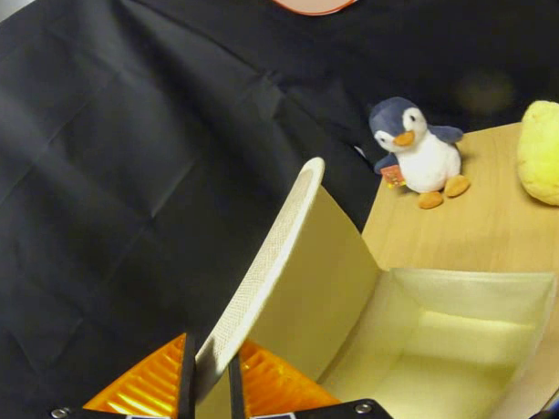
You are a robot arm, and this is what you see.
Point x=367, y=229 appears at a camera distance of 65 cm.
Point x=432, y=83 appears at a camera distance of 59 cm.
Point x=8, y=165 appears at a camera distance of 52 cm.
Point x=236, y=271 appears at a camera distance of 84 cm.
Point x=203, y=280 appears at a camera distance of 79 cm.
